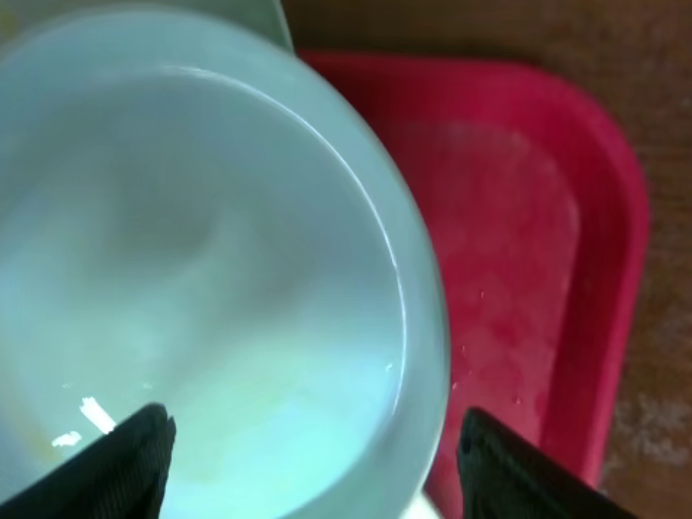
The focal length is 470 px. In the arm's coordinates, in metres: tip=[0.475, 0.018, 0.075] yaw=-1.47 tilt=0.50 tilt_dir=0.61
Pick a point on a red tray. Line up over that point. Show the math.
Red tray: at (509, 150)
Where the gripper would land: (370, 351)
Offset right in the image ≈ 0.049 m
Offset up in the image ≈ 0.072 m
Image right, in the arm's axes = (cos(yaw), sin(yaw)) = (cos(-1.47), sin(-1.47)) = (0.101, -0.995)
Image up, in the arm's axes = (-sin(yaw), cos(yaw)) = (0.995, 0.101)
Move = offset right × image right + offset up × image up = 0.049 × (0.101, -0.995) + 0.072 × (0.995, 0.101) = (0.077, -0.041) m
Goal = tip + move = (0.475, 0.018) + (0.077, -0.041) = (0.552, -0.023) m
Length of the move = √(0.077² + (-0.041)²) = 0.087 m
Already lined up (within 0.02 m)? 0.087 ≥ 0.02, so no
